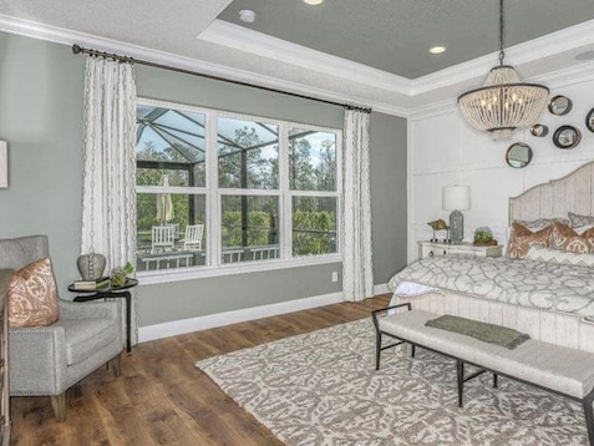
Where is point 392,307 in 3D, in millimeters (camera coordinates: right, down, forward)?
(858, 749, 3442)

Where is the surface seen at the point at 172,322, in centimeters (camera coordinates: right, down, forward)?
(-128, 103, 422)

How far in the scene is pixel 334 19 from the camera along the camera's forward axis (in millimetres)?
3597

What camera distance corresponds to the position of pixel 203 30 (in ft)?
11.4

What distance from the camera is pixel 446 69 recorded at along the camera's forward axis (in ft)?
15.7

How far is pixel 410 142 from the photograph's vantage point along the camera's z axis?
6122 mm

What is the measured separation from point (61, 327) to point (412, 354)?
260 cm

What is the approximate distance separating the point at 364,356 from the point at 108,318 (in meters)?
2.05

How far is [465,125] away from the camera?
5322 millimetres

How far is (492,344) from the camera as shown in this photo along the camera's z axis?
7.68 feet

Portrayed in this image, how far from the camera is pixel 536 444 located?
2026mm

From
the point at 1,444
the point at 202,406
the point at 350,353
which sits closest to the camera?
the point at 1,444

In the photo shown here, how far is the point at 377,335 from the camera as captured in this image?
307cm

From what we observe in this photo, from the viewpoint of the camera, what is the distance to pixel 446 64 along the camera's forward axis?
15.1ft

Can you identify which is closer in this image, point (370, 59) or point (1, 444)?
point (1, 444)

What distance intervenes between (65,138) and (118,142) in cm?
42

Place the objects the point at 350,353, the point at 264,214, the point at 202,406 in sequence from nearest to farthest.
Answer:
the point at 202,406
the point at 350,353
the point at 264,214

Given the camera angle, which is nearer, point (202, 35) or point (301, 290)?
point (202, 35)

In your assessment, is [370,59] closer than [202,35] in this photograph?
No

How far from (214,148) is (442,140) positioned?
3.29 metres

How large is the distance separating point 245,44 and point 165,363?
3.05 meters

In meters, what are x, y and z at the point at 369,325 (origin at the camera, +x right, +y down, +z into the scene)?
(0.80, 1.13, 4.27)

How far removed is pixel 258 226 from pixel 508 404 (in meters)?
3.28
